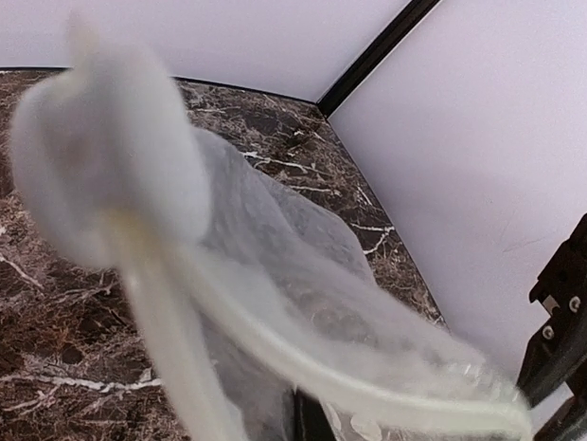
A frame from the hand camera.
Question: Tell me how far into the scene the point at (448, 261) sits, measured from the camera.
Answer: 0.562 m

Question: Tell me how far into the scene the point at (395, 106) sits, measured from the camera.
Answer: 0.607 m

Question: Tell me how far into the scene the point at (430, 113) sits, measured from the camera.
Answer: 0.558 m

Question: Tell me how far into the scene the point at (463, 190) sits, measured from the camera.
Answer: 0.531 m

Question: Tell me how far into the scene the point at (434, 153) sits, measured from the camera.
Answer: 0.564 m

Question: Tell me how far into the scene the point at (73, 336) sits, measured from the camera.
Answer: 0.191 m

